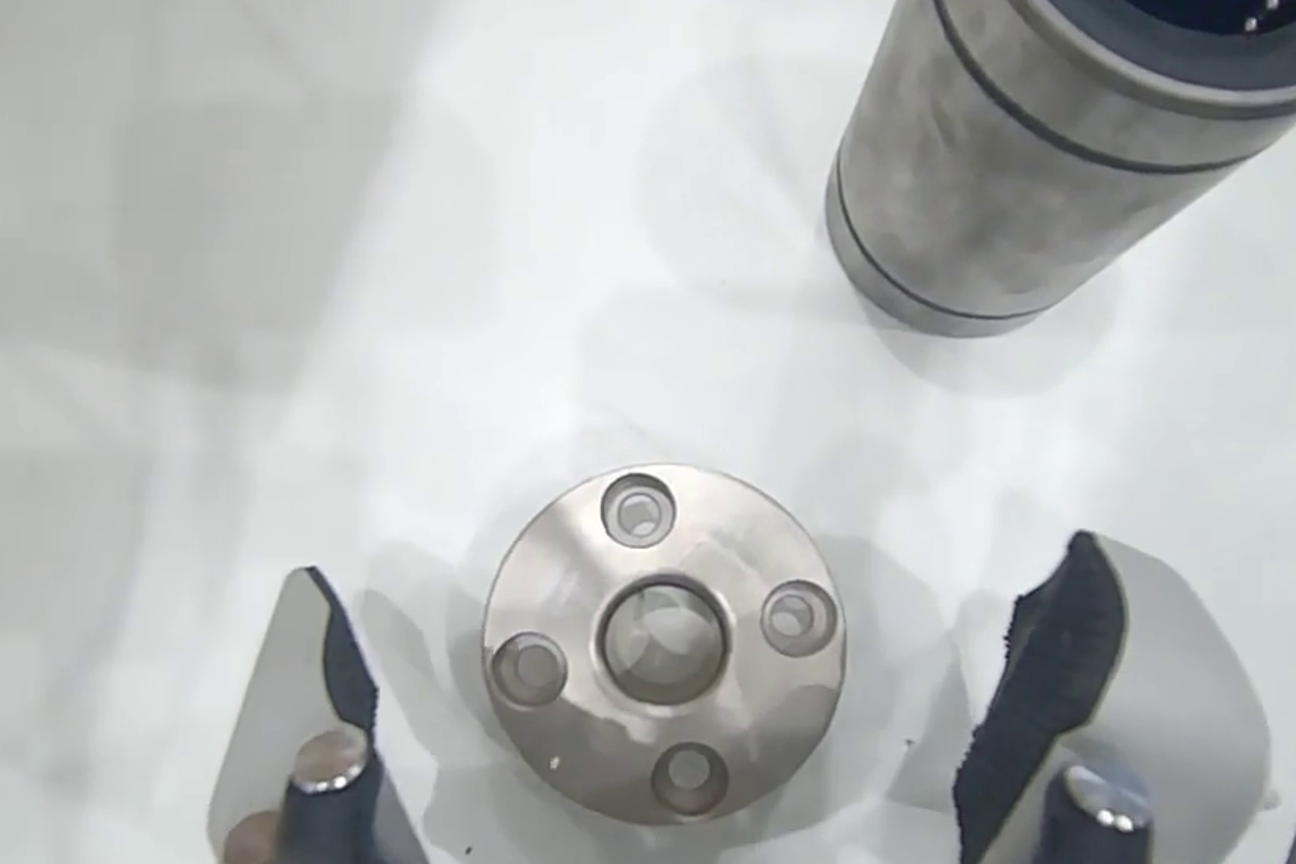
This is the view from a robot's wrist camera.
Question: The disc — how wide is it in reality in centimetres?
Answer: Approx. 5.6 cm.

Question: closer one? the cylinder / the disc
Answer: The cylinder.

